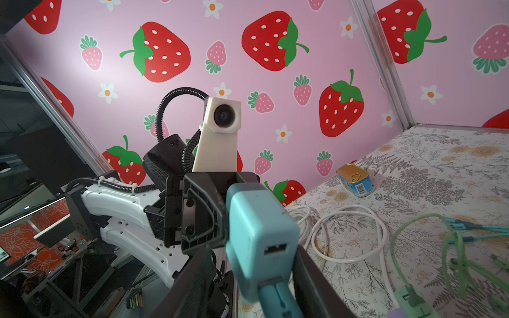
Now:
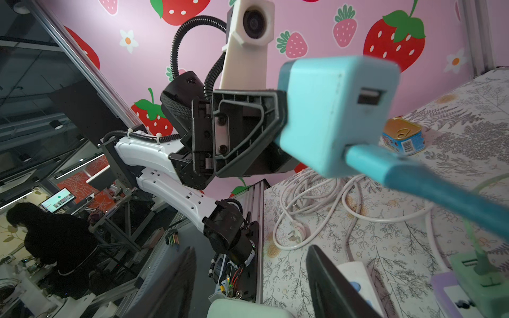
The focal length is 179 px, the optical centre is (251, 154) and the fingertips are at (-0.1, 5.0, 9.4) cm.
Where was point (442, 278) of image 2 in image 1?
[394, 314]
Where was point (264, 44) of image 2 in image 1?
[233, 131]
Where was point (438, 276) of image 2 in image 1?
[392, 313]
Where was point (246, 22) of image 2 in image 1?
[217, 115]
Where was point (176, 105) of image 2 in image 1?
[158, 170]
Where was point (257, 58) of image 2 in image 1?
[227, 141]
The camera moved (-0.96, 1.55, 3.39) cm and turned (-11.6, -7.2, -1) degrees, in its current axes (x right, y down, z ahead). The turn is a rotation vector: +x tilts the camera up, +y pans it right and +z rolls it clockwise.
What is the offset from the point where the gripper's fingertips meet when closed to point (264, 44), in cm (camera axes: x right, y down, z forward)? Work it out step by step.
Match in image 1: (233, 131)
Lens distortion: small, but non-square pixels can throw off triangulation
Depth by eye ≈ 16.0 cm
Right of the camera ≈ 1.2 cm
Down from the camera ≈ -9.3 cm
From the fingertips = (right, down, depth) - fingertips = (1.2, -9.3, 16.0) - (-0.1, 5.0, 9.4) = (1.3, -14.3, 6.6) cm
Between the fingers? no
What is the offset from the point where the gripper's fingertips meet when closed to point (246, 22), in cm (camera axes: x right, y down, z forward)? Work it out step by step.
Match in image 1: (217, 115)
Lens distortion: small, but non-square pixels can throw off triangulation
Depth by eye ≈ 15.2 cm
Right of the camera ≈ -0.4 cm
Down from the camera ≈ -10.6 cm
From the fingertips = (right, down, depth) - fingertips = (-0.4, -10.6, 15.2) - (-0.1, 5.0, 9.4) = (-0.3, -15.6, 5.8) cm
Between the fingers? no
